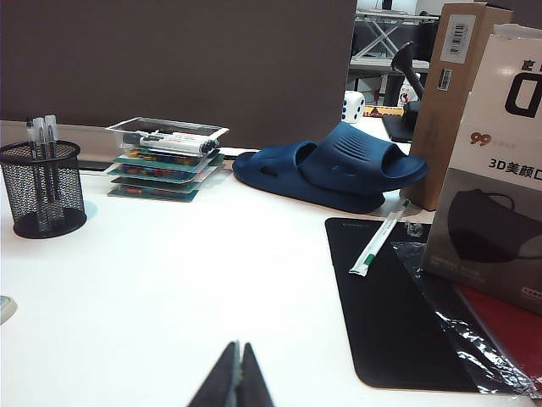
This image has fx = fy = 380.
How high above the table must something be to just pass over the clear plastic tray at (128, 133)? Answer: Roughly 8.3 cm.
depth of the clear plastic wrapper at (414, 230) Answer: Roughly 53.0 cm.
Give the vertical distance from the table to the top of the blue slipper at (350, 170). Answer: Roughly 10.4 cm.
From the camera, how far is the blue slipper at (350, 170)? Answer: Roughly 56.4 cm.
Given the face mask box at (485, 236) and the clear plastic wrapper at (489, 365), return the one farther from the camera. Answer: The face mask box.
